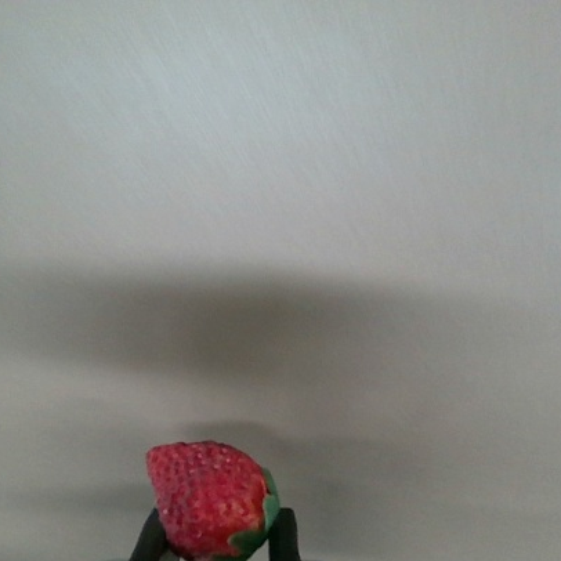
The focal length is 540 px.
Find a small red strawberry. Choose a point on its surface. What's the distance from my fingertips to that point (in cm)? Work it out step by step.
Where the fingertips would meet: at (220, 540), depth ≈ 16.4 cm
Small red strawberry: at (214, 493), depth ≈ 13.7 cm
Ahead = object depth - fingertip depth = 13.7 - 16.4 = -2.7 cm
Right of the fingertips ≈ 0.0 cm
Down from the fingertips ≈ -2.2 cm
Straight-line distance = √(ahead² + right² + down²) = √((-2.7)² + 0.0² + (-2.2)²) = 3.5 cm
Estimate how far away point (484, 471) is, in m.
0.188
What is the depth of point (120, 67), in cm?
15.6
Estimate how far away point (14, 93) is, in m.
0.157
